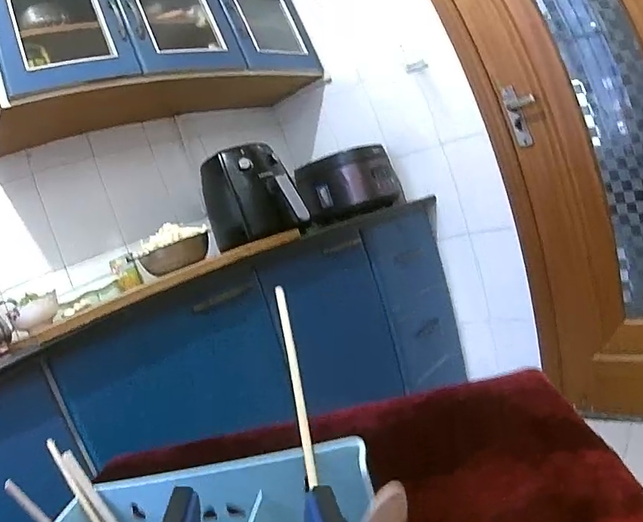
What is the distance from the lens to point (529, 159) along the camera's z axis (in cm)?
126.8

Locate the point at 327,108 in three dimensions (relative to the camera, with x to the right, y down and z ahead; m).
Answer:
(0.038, -0.571, 1.667)

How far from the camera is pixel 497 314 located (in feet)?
4.818

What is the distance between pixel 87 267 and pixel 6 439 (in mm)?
704

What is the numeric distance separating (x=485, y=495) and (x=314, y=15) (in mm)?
1675

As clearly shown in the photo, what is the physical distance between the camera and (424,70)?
1398 mm

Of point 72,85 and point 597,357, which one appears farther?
point 597,357

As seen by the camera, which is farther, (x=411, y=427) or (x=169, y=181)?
(x=169, y=181)

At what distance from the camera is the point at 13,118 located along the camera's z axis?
0.896 metres

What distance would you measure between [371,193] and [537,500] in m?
1.210

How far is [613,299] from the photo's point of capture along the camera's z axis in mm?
1192

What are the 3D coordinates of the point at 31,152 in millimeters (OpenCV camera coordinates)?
(-793, -361, 1121)

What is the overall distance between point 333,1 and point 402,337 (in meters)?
1.190

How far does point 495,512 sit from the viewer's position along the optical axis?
10.64 inches

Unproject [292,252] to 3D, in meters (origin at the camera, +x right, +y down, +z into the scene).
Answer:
(-0.065, -0.020, 1.052)

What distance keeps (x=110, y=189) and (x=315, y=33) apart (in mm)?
927

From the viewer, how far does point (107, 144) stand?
4.262 feet

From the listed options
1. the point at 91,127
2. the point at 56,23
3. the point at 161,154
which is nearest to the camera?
the point at 56,23

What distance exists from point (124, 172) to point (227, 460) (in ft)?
3.624

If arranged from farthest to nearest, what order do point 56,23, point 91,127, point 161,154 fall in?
point 161,154 > point 91,127 > point 56,23

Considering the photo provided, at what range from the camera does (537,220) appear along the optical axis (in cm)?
130.0

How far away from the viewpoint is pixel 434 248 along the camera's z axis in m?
1.518

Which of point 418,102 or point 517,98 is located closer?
point 517,98
